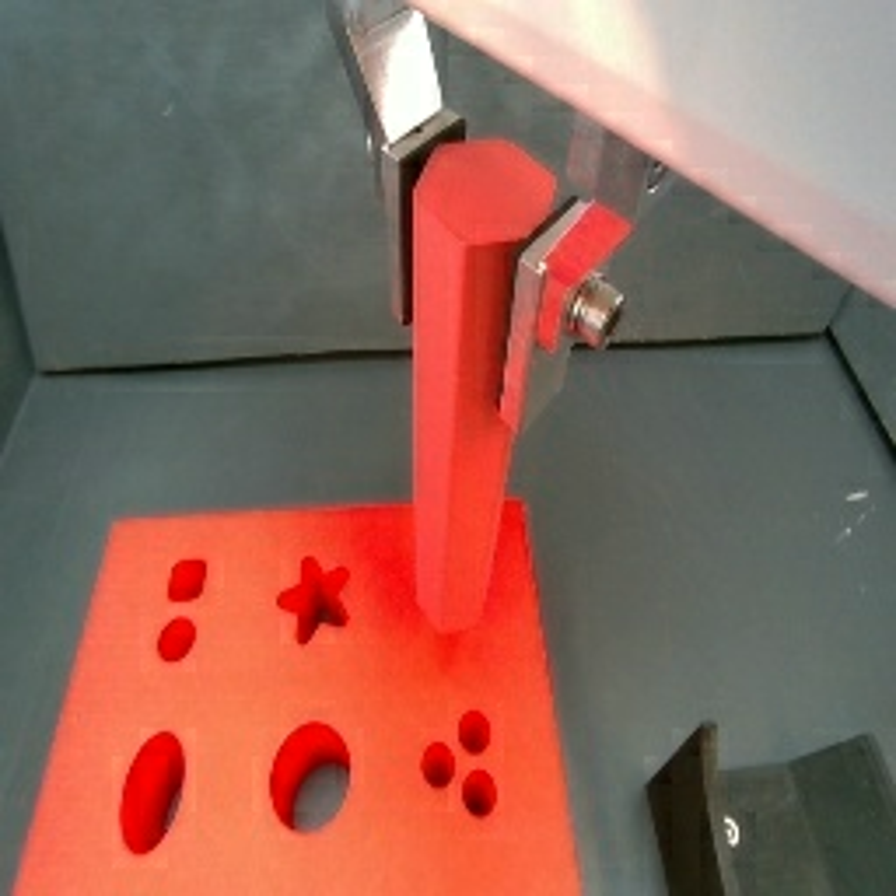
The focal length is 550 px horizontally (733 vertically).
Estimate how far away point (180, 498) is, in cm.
36.8
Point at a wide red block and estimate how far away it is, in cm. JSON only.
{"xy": [309, 649], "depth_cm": 26.9}
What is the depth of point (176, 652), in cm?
28.0
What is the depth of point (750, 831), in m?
0.272
